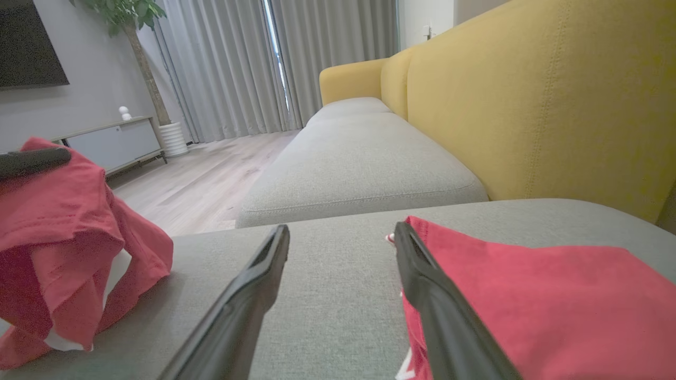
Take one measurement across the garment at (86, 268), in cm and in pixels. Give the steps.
Physical size ≈ 14.4 cm
Opposite edges: (86, 158), (86, 349)
Apparent size = 349 - 158 = 191 px
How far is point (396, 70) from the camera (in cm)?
156.0
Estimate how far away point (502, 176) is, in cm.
52.5
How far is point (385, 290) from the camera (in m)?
0.232
